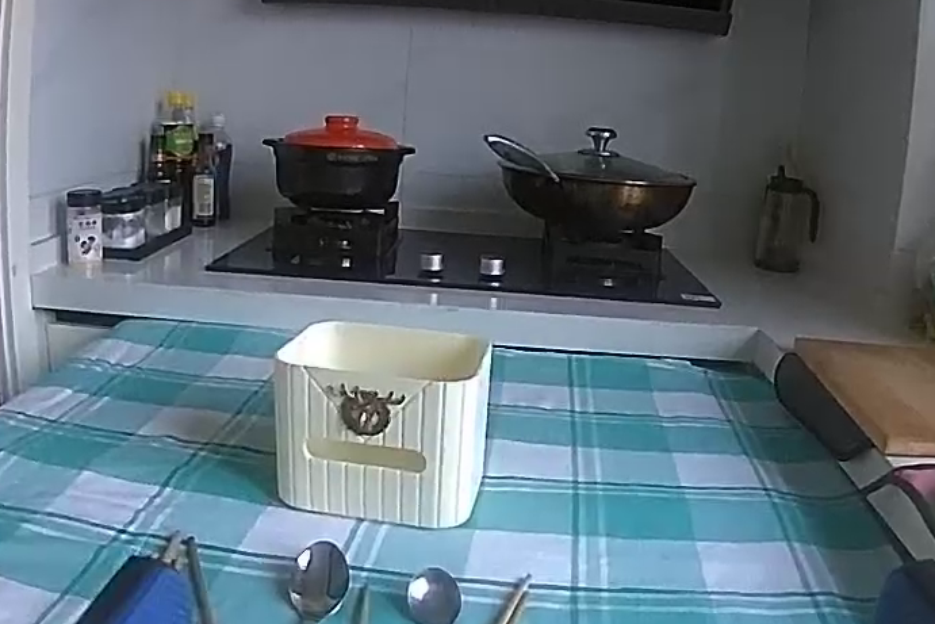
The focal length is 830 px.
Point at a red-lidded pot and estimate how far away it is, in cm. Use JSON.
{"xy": [338, 164], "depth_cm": 126.4}
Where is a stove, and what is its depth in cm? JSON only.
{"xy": [309, 242], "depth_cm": 128.6}
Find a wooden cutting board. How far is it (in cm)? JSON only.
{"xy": [924, 402], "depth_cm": 76.9}
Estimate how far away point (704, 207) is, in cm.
162.6
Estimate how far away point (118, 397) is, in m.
0.817
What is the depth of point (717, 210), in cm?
162.6
